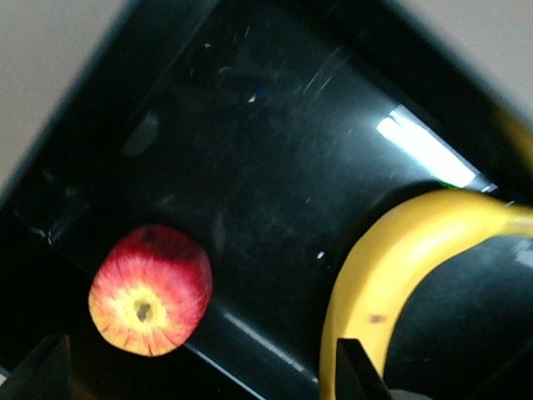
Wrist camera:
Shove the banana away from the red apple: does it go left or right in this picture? Right.
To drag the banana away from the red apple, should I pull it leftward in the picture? No.
